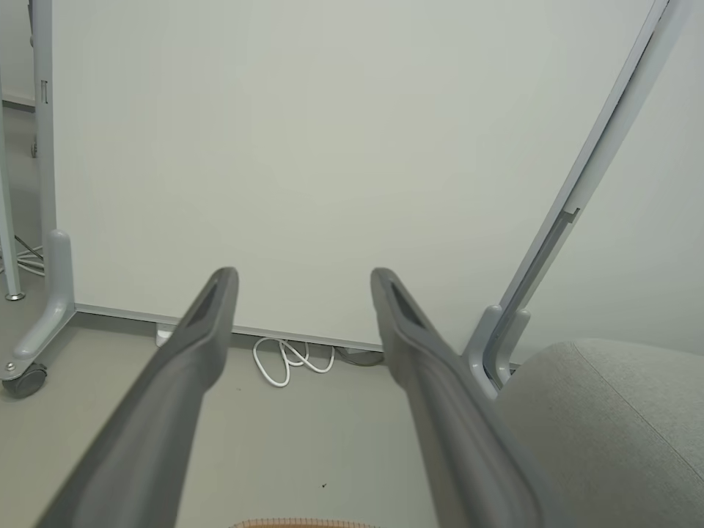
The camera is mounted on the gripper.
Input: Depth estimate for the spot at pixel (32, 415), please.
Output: 55.2 cm
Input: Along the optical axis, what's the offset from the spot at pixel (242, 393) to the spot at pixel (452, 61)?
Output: -12.3 cm
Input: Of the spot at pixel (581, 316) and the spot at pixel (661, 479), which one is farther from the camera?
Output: The spot at pixel (581, 316)
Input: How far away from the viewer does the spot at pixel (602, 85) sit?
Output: 67.4 cm
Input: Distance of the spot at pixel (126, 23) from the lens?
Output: 50.0 cm
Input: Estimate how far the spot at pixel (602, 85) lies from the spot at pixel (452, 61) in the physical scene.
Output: 29.5 cm
